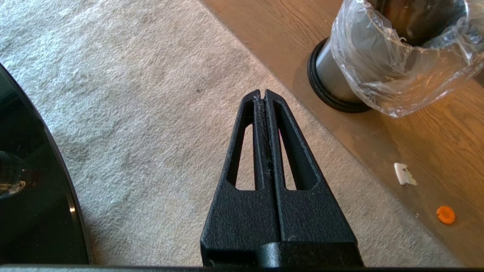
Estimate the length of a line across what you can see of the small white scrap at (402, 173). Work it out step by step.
Actual size ≈ 6.0 cm
Endpoints: (396, 162), (408, 183)
Size in the image = √((408 - 396)² + (183 - 162)²) = 24 px
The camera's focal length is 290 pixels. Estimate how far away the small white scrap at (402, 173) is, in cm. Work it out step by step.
Depth = focal length × actual size / size in the image = 290 × 6.0 / 24 = 72.5 cm
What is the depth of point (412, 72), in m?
0.528
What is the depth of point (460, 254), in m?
0.691
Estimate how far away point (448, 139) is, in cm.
77.8
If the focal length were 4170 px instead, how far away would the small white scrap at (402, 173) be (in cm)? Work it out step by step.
Depth = focal length × actual size / size in the image = 4170 × 6.0 / 24 = 1042.5 cm
